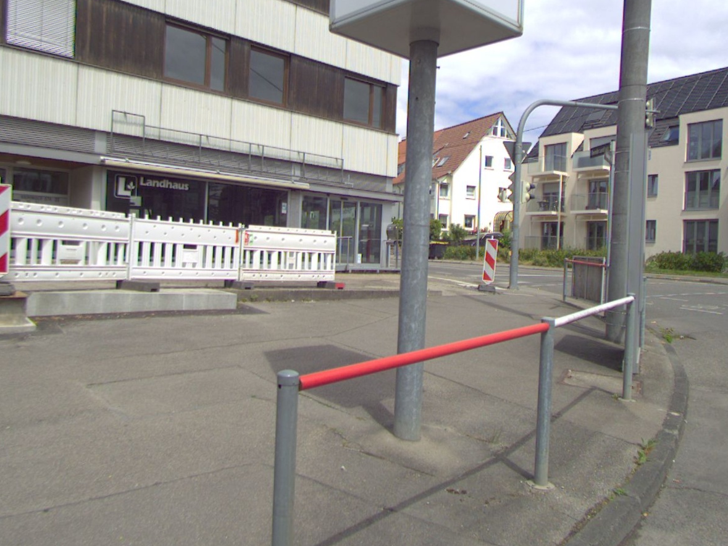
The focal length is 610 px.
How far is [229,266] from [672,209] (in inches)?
1351

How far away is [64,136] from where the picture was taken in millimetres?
13309

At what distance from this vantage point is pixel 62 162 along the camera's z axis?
13934 mm

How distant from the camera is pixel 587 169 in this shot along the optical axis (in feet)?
139

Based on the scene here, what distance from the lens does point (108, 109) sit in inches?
543

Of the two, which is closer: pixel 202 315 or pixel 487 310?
pixel 202 315

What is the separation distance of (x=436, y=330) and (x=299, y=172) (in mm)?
10184

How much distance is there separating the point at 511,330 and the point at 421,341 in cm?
192

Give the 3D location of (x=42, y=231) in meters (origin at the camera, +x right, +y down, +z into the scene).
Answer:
(-4.22, -0.52, 7.83)

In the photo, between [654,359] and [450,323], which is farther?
[450,323]

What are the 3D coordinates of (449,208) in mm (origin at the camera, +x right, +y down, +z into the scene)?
(8074, -5953, 59010)

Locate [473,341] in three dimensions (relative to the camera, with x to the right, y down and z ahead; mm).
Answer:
(1415, 863, 8122)

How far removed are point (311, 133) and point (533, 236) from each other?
1242 inches

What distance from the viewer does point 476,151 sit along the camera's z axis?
59514 millimetres

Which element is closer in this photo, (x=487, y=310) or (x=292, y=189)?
(x=487, y=310)

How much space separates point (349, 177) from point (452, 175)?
41.2 m

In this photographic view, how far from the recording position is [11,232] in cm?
743

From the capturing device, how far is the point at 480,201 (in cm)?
5993

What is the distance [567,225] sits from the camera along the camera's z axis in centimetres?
4390

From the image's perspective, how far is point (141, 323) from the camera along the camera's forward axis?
7.85 m

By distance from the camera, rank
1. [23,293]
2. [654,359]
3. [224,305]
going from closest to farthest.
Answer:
1. [23,293]
2. [654,359]
3. [224,305]

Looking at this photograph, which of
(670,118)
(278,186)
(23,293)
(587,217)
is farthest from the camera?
(587,217)

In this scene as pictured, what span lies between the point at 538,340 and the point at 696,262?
31098 mm
